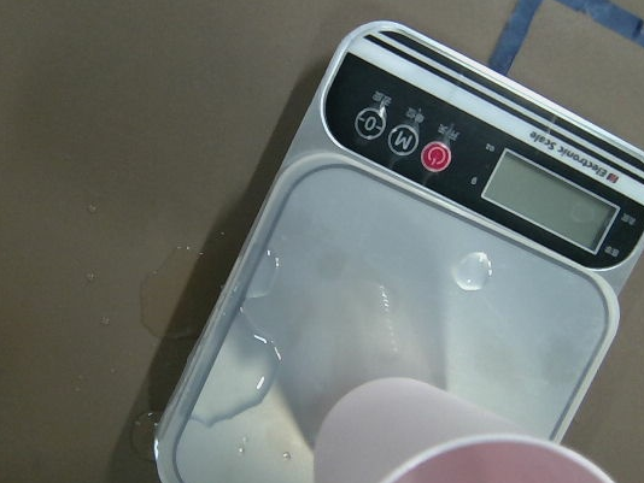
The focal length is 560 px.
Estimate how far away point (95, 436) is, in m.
0.247
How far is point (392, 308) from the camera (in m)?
0.212
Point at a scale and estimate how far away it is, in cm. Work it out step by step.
Position in the image: (448, 236)
Opposite edges: (246, 242), (581, 400)
Span in the image = sqrt((581 - 246)^2 + (400 - 242)^2) = 370 px
True span ≈ 14.4 cm
Depth = focal length * true span / span in the image = 560 * 14.4 / 370 = 21.8 cm
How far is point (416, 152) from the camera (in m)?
0.219
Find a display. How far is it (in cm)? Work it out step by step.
Position in the image: (520, 187)
Opposite edges: (494, 172), (606, 231)
Span in the image = sqrt((606 - 494)^2 + (231 - 172)^2) = 127 px
True span ≈ 5.3 cm
Depth = focal length * true span / span in the image = 560 * 5.3 / 127 = 23.4 cm
